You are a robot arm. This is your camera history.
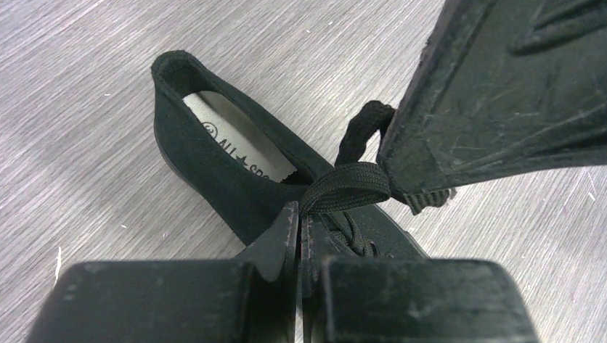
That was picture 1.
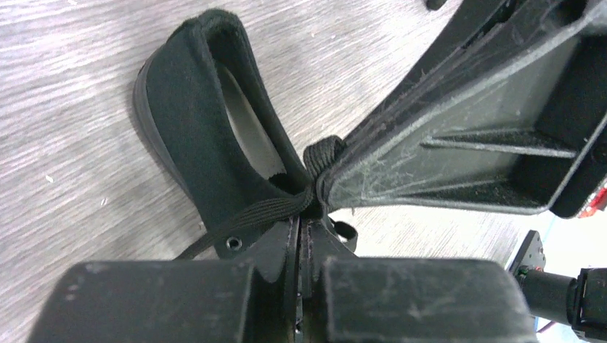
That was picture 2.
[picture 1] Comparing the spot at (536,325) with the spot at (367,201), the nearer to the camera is the spot at (367,201).
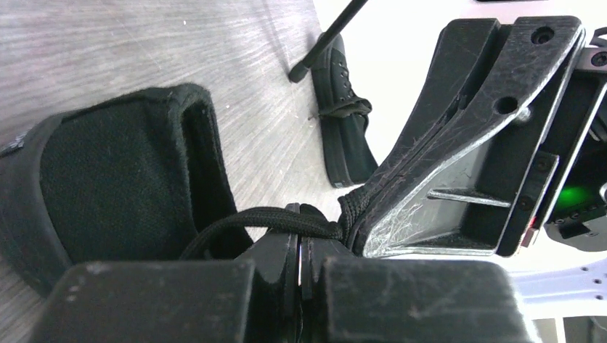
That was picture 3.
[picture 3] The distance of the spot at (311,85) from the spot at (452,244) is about 36.4 cm.
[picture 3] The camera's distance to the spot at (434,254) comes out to 12.9 cm.
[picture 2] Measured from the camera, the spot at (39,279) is 14.6 cm away.
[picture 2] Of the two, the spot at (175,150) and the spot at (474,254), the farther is the spot at (474,254).
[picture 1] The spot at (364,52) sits 25.9 cm from the camera.
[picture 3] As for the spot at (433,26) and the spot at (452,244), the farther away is the spot at (433,26).
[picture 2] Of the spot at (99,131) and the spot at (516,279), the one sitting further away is the spot at (516,279).
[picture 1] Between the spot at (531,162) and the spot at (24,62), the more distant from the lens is the spot at (24,62).
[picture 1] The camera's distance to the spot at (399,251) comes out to 19.7 cm.
